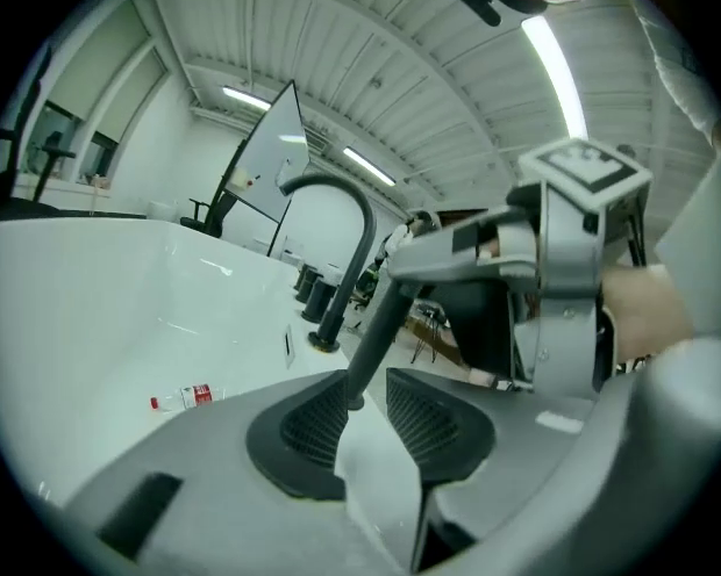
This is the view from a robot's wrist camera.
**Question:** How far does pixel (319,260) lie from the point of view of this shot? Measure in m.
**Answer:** Roughly 4.323m.

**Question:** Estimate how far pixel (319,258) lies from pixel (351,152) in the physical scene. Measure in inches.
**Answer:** Straight line: 98.4in.

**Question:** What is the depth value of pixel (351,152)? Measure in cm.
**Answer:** Maybe 267.2cm.

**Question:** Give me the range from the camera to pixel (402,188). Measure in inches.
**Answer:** It's roughly 147.8in from the lens.

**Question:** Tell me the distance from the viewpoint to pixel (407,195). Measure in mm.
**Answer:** Approximately 4015mm.

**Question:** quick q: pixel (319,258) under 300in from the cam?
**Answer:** yes

